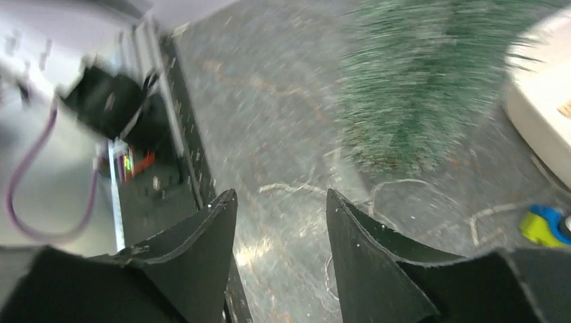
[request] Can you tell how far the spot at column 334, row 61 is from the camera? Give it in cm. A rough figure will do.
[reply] Close to 46cm.
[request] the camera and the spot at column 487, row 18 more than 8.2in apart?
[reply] No.
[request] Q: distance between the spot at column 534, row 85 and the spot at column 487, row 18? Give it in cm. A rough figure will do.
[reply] Just about 30cm.
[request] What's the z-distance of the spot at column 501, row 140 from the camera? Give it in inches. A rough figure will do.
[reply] Roughly 14in.
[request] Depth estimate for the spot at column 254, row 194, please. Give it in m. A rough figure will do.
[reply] Around 0.39m.
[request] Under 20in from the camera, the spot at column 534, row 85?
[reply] Yes.
